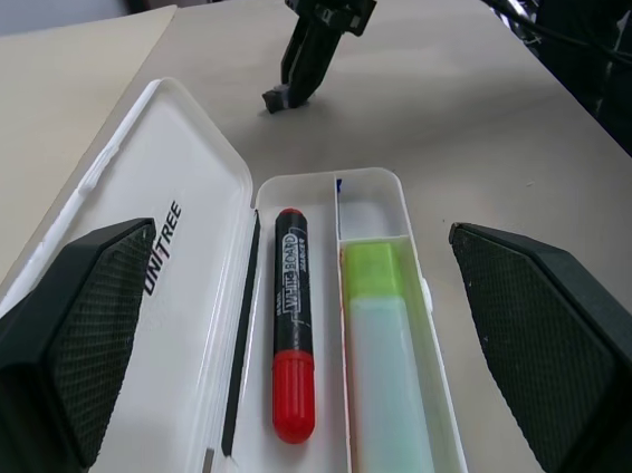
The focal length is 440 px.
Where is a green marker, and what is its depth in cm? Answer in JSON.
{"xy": [390, 418], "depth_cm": 16.6}
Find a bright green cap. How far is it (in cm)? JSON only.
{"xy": [370, 262], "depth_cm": 22.0}
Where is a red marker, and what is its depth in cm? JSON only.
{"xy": [293, 363], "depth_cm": 18.1}
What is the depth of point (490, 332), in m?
0.084
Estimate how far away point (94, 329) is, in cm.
6.8
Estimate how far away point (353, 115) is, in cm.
34.7
